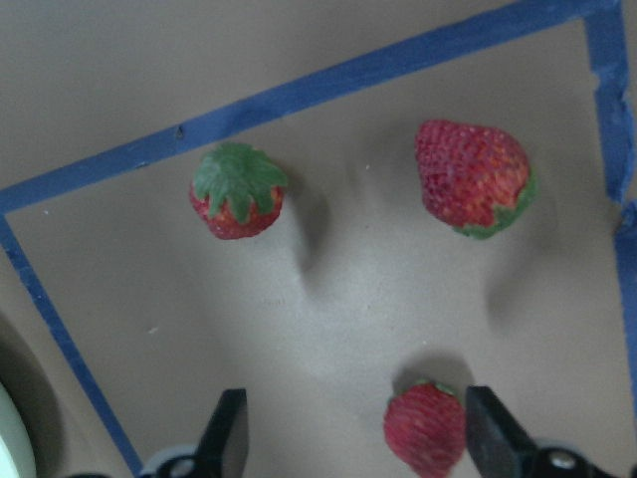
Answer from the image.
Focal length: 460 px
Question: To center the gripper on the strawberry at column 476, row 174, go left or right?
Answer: right

